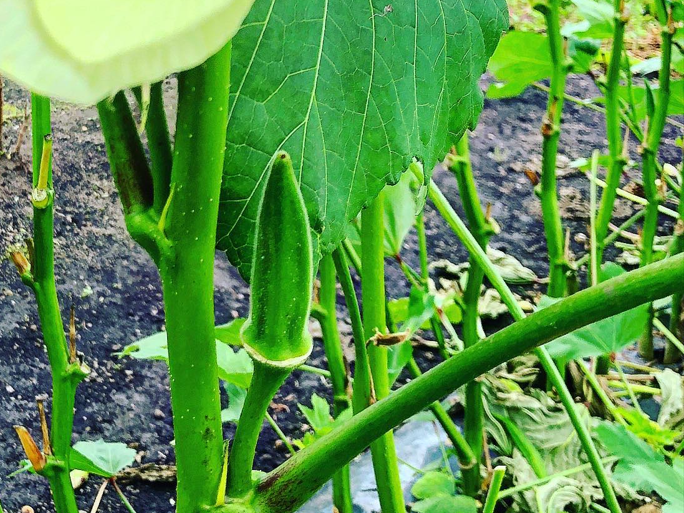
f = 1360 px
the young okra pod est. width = 2 centimetres
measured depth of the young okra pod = 45 centimetres
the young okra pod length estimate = 7 centimetres
